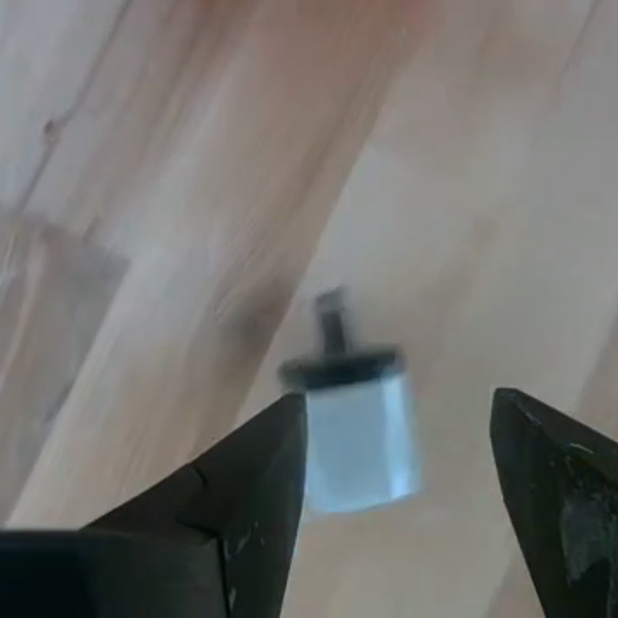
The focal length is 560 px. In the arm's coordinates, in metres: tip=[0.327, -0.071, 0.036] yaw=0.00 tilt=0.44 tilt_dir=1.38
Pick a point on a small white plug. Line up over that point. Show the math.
Small white plug: at (356, 442)
Where the gripper would land: (393, 404)
Gap right in the picture ≈ -0.008 m
Gap up in the picture ≈ -0.009 m
Picture right, in the arm's axes = (cos(yaw), sin(yaw)) = (cos(0.00), sin(0.00)) = (1.000, 0.000)
Picture up, in the arm's axes = (-sin(yaw), cos(yaw)) = (0.000, 1.000)
Move = gap right × picture right + gap up × picture up = -0.008 × (1.000, 0.000) + (-0.009) × (0.000, 1.000) = (-0.008, -0.009) m
Target = tip + move = (0.327, -0.071) + (-0.008, -0.009) = (0.319, -0.080) m
Distance to move = √((-0.008)² + (-0.009)²) = 0.012 m
Lined up to begin with (within 0.02 m)? 0.012 < 0.02, so yes
